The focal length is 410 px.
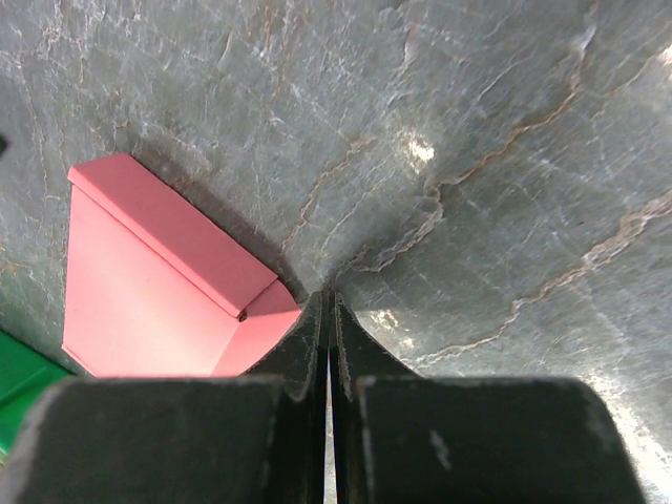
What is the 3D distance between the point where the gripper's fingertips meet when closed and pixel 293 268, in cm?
1.9

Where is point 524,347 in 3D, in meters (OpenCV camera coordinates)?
(0.059, 0.029, 0.126)

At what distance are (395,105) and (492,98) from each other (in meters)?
0.025

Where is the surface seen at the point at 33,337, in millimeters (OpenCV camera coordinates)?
(-230, 65, 310)

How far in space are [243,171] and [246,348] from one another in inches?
2.60

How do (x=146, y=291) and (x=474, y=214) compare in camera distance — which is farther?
(x=146, y=291)

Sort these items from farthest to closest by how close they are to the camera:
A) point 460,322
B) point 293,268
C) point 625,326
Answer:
point 293,268, point 460,322, point 625,326

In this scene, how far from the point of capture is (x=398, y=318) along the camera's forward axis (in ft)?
0.470

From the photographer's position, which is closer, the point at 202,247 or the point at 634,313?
the point at 634,313

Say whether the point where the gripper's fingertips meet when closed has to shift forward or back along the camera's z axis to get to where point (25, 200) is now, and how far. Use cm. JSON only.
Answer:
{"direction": "forward", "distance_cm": 6.9}

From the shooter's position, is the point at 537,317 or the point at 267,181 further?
the point at 267,181

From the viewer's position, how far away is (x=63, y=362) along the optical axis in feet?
1.006

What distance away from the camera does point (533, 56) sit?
9.1 centimetres

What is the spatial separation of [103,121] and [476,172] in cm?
14.4

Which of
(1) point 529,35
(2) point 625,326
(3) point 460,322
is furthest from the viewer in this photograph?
(3) point 460,322

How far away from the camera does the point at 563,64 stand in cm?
8.9

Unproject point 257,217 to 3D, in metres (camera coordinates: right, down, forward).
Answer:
(-0.028, -0.013, 0.150)

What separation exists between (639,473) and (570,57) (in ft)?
0.420

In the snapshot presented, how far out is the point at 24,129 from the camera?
0.188 m

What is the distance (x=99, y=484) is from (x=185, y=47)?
133 mm

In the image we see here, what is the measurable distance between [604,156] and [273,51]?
0.090 m

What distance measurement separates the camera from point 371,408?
33 mm

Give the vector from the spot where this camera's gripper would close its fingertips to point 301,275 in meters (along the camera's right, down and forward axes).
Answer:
(-0.010, -0.010, 0.005)

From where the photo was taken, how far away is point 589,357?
0.118 meters

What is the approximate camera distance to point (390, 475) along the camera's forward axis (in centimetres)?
3.0

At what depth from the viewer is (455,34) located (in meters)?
0.095

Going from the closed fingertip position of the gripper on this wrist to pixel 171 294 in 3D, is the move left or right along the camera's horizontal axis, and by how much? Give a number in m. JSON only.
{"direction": "left", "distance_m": 0.057}
